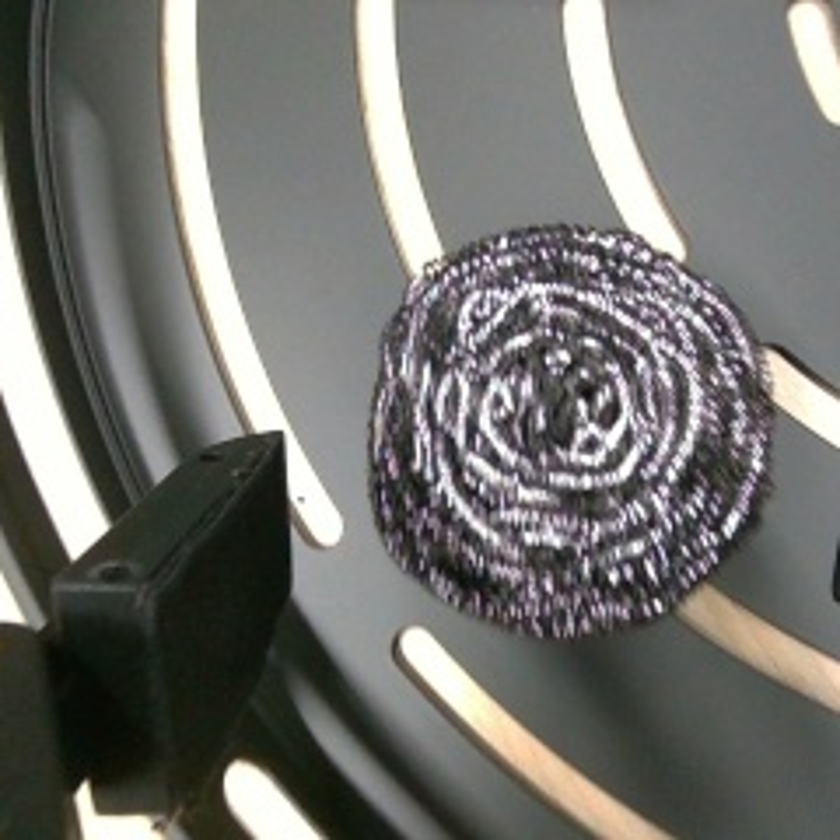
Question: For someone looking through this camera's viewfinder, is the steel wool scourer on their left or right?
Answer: right

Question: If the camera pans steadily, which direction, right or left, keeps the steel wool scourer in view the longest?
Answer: right

